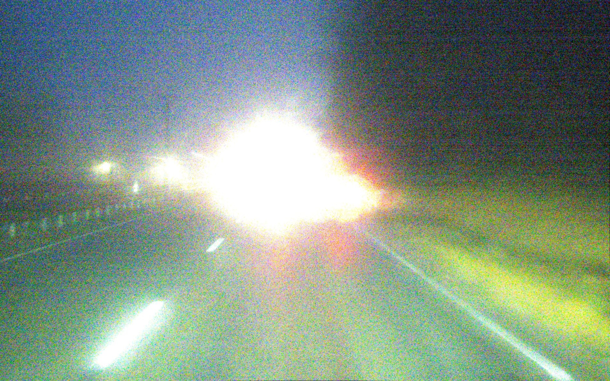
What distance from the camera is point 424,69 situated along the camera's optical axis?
45.8 metres

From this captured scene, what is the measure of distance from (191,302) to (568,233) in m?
7.88

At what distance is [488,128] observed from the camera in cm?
4209

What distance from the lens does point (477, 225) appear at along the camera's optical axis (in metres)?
24.3

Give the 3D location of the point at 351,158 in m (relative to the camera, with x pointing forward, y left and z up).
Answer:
(29.55, -1.32, 0.77)

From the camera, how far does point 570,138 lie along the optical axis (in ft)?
85.8

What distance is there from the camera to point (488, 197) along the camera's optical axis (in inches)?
1151

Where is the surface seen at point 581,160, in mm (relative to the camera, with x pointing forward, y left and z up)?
(25469, -6511, 607)

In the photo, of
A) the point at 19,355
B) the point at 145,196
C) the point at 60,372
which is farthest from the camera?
the point at 145,196

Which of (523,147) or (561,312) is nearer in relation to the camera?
(561,312)

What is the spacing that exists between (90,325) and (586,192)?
13.5 meters

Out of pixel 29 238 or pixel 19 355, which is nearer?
pixel 19 355

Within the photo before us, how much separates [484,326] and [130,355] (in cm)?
378

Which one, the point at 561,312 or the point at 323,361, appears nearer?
the point at 323,361

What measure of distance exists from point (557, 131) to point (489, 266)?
12.9m

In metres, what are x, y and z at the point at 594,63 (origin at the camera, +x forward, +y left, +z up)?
(25.57, -6.84, 2.86)

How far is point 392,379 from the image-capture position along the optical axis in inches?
316

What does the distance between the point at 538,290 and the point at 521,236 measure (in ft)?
28.9

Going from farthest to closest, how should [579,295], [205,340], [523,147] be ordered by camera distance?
1. [523,147]
2. [579,295]
3. [205,340]

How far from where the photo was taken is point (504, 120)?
1560 inches

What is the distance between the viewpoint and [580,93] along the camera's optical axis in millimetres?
25731

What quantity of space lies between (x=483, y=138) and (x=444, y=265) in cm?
2531

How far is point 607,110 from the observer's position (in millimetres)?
22659
